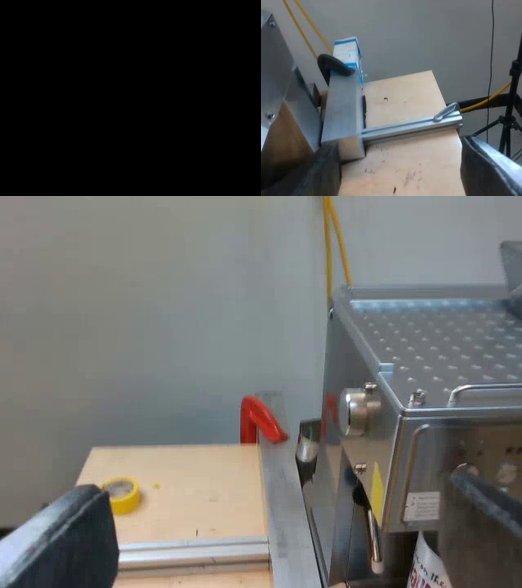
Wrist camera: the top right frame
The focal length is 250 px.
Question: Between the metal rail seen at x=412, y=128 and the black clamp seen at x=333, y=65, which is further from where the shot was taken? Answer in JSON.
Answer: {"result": "black clamp"}

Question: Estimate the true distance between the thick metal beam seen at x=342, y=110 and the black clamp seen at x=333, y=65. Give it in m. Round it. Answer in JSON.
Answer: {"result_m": 0.18}

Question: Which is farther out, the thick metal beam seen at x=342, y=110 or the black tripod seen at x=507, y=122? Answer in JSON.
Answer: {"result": "black tripod"}

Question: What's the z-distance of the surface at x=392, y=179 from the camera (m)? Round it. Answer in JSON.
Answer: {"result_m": 0.53}

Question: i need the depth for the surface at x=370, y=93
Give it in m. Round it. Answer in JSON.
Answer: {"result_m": 0.77}

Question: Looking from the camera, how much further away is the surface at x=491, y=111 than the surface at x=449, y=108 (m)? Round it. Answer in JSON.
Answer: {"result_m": 1.08}

